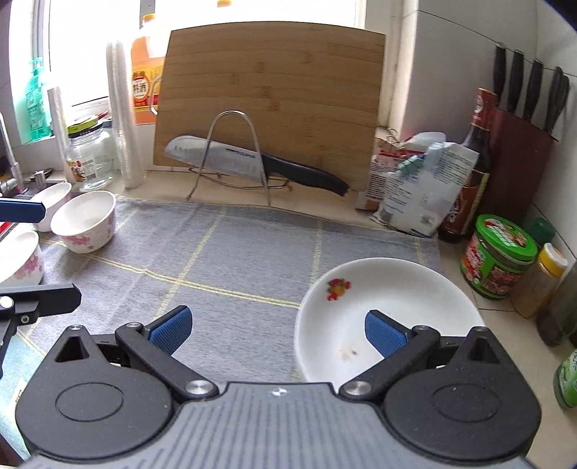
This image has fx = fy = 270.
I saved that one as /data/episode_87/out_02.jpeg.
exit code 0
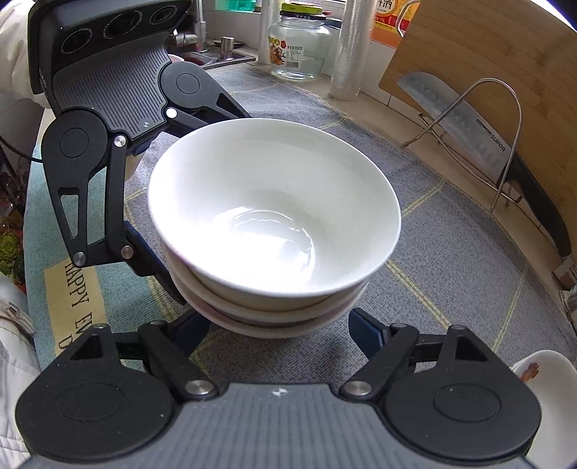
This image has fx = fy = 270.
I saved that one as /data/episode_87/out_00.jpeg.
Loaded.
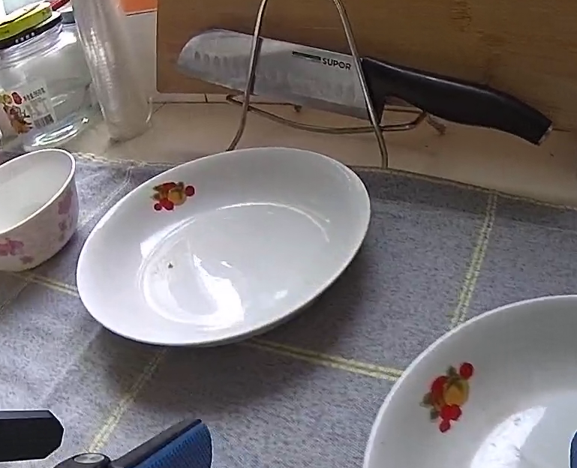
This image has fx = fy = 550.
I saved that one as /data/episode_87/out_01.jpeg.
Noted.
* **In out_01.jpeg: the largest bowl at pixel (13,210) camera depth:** 43 cm.
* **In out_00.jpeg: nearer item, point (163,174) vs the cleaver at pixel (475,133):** Point (163,174).
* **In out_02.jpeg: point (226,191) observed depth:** 45 cm.
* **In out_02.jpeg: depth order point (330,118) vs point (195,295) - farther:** Point (330,118).
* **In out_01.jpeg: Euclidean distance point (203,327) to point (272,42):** 22 cm.
